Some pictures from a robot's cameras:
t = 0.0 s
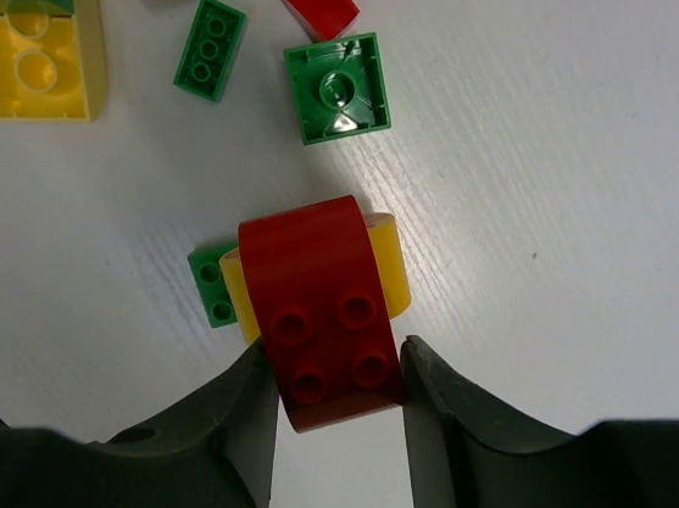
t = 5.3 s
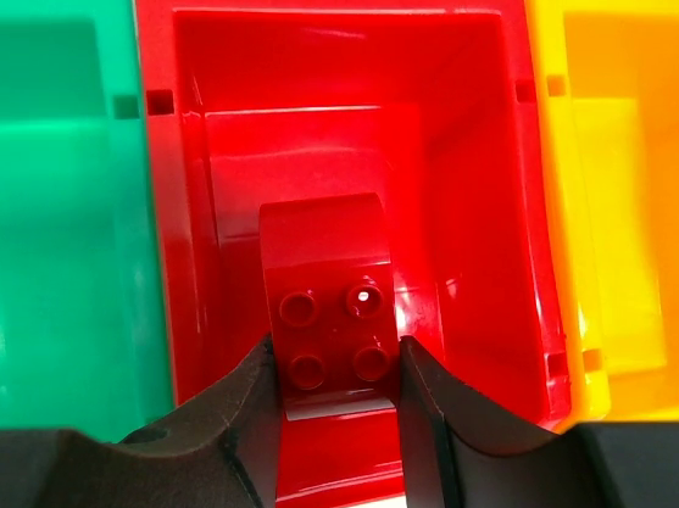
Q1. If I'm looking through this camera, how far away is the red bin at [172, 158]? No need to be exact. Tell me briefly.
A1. That's 132 mm.

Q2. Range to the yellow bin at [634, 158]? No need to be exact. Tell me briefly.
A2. 246 mm or so.

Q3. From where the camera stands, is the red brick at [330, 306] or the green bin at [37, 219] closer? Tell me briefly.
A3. Should be the red brick.

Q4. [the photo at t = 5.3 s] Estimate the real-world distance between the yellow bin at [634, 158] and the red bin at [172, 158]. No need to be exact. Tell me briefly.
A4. It comes to 230 mm.

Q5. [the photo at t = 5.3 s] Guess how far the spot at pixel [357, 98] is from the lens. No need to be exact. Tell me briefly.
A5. 208 mm.

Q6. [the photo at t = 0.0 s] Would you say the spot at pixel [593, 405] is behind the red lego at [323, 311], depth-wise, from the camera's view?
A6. Yes.

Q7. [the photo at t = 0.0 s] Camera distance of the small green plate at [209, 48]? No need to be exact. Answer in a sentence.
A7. The camera is 171 mm from the small green plate at [209, 48].

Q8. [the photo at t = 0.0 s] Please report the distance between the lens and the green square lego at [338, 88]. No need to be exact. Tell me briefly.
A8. It's roughly 168 mm from the lens.

